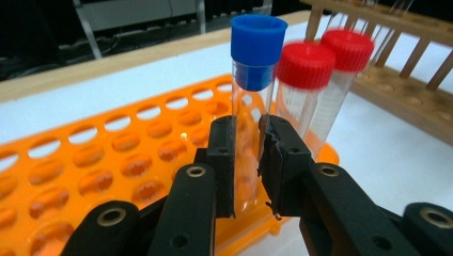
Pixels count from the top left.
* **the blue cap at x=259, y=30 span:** 0.8 in
